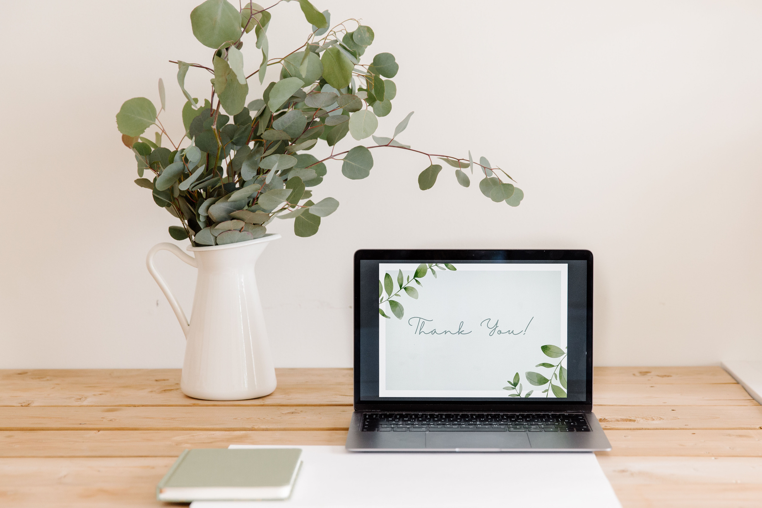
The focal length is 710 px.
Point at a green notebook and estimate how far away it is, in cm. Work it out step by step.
Pixel: (231, 475)
Endpoints: (156, 486), (298, 467)
Size in the image = sqrt((298 - 156)^2 + (486 - 467)^2) = 143 px
Real size ≈ 14.8 cm
Depth = focal length * real size / size in the image = 710 * 14.8 / 143 = 73.5 cm
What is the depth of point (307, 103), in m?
0.853
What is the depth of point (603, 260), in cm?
109.4
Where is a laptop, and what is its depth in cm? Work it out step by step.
Pixel: (474, 353)
Endpoints: (355, 346), (590, 357)
Size in the image = sqrt((590 - 355)^2 + (357 - 346)^2) = 235 px
Real size ≈ 30.8 cm
Depth = focal length * real size / size in the image = 710 * 30.8 / 235 = 93.1 cm
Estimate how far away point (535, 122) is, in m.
1.070
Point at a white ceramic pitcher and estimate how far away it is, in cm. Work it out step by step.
Pixel: (223, 322)
Endpoints: (214, 246), (232, 400)
Size in the image = sqrt((232 - 214)^2 + (400 - 246)^2) = 155 px
Real size ≈ 20.8 cm
Depth = focal length * real size / size in the image = 710 * 20.8 / 155 = 95.3 cm
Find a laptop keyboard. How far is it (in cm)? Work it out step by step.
Pixel: (475, 422)
Endpoints: (363, 422), (586, 422)
Size in the image = 586 - 363 = 223 px
Real size ≈ 27.6 cm
Depth = focal length * real size / size in the image = 710 * 27.6 / 223 = 87.9 cm
